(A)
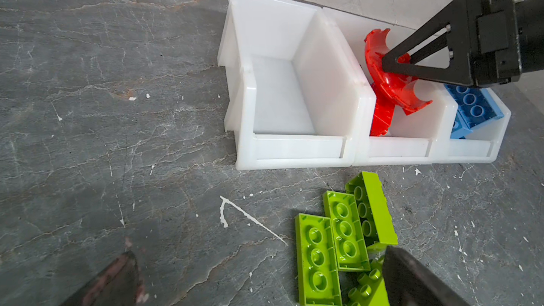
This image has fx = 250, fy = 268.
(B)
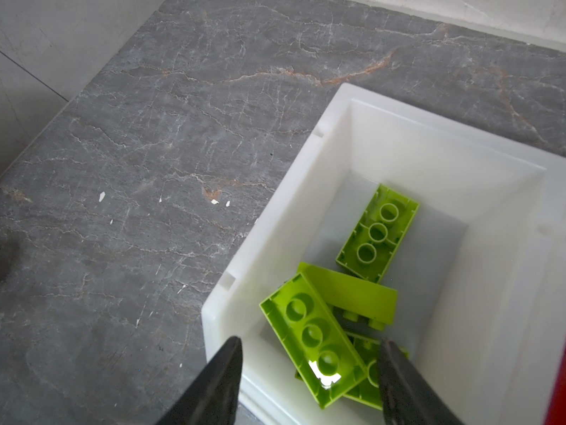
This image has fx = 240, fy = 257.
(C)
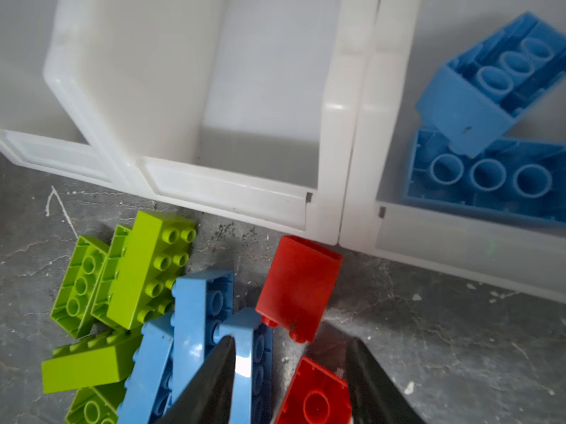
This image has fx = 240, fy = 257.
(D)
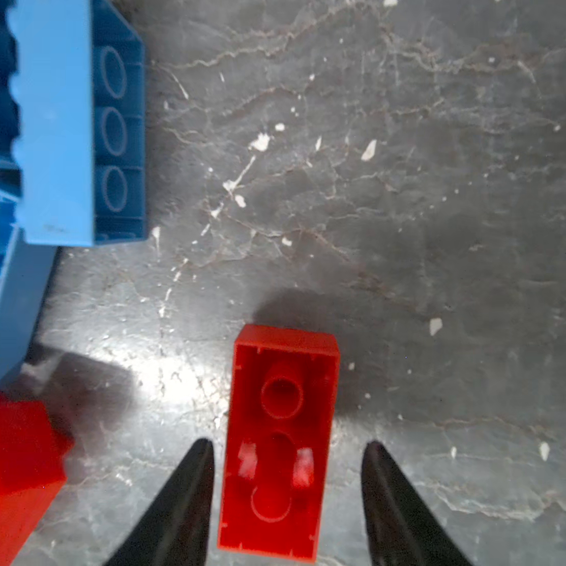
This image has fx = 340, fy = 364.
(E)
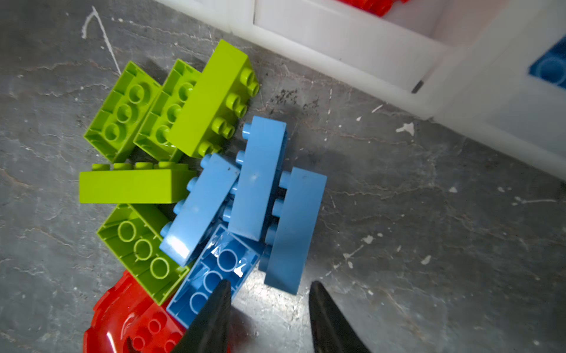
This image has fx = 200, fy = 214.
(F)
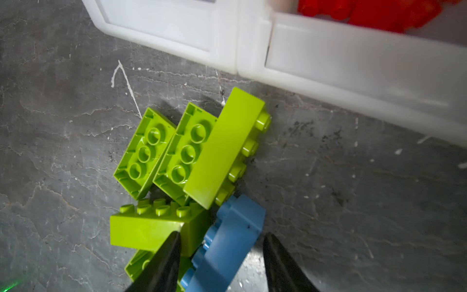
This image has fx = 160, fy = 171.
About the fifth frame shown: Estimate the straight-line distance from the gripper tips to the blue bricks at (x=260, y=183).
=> 5cm
